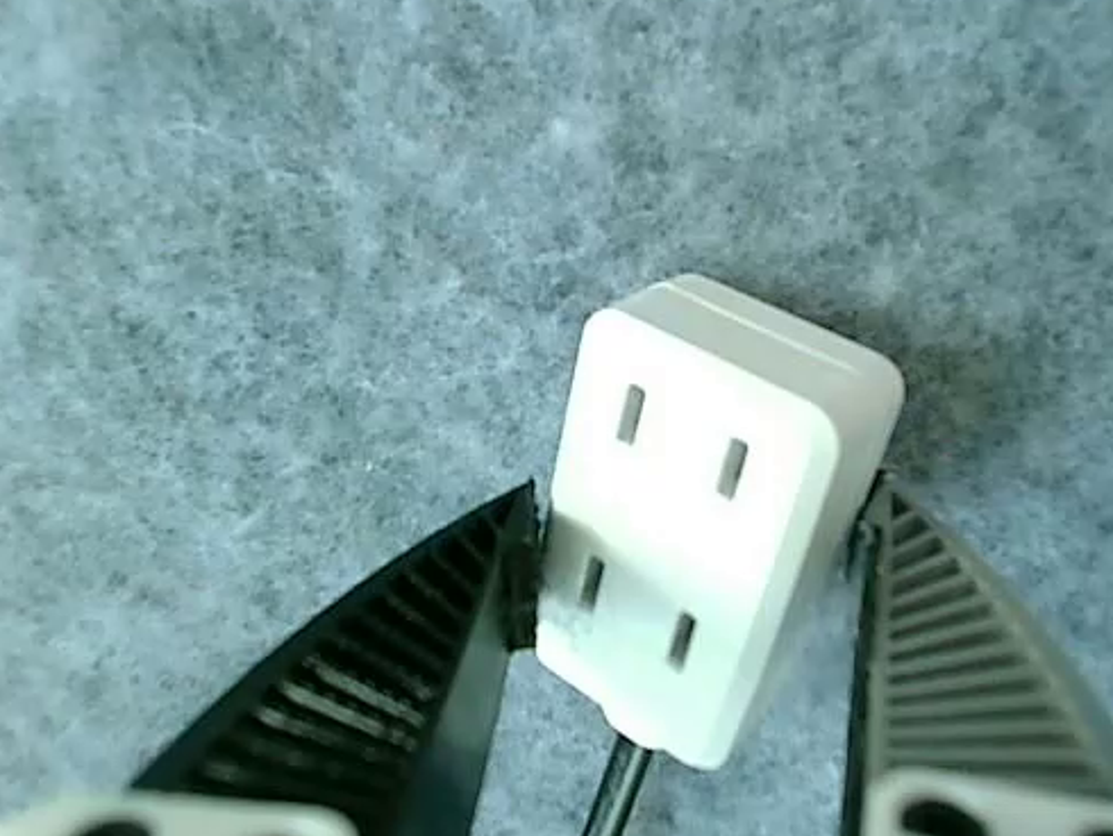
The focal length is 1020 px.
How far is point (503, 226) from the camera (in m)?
0.12
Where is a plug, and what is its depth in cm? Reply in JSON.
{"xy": [725, 428], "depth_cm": 10.3}
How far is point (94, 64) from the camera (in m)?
0.11
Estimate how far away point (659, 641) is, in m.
0.11
